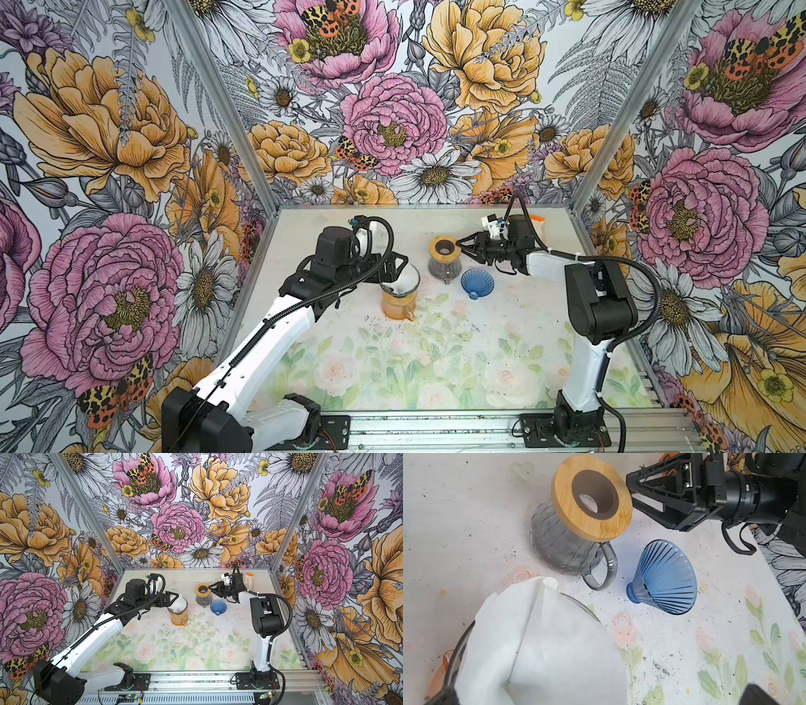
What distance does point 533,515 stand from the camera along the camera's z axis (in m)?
0.392

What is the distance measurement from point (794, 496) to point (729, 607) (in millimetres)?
257

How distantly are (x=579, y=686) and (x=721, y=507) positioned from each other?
0.743ft

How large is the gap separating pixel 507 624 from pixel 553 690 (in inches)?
2.49

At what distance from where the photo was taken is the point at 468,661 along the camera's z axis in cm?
15.2

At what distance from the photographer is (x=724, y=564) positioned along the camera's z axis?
1.927 feet

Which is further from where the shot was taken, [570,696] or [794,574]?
[794,574]

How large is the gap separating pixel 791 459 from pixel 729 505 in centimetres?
7.5

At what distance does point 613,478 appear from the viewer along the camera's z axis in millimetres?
337

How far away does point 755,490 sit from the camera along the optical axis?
0.326 metres

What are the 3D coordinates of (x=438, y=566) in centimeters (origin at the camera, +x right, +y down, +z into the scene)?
(-18.2, -1.4, 31.4)

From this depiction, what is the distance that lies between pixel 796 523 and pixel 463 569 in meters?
0.374

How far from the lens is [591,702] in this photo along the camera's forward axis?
203mm

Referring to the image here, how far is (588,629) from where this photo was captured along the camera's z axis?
0.644 ft

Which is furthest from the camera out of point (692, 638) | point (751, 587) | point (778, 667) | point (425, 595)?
point (751, 587)

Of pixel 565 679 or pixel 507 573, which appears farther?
pixel 507 573

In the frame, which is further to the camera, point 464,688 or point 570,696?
point 570,696

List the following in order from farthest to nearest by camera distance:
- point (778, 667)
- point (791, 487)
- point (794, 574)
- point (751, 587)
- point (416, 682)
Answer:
point (794, 574), point (751, 587), point (778, 667), point (791, 487), point (416, 682)

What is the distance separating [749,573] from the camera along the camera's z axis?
2.035 feet

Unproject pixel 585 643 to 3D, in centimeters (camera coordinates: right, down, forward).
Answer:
(-1.3, 3.9, 20.1)

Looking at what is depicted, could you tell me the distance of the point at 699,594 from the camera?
0.517 metres

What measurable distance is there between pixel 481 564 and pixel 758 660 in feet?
1.631

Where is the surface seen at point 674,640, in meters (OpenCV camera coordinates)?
(0.108, 0.086, 0.456)
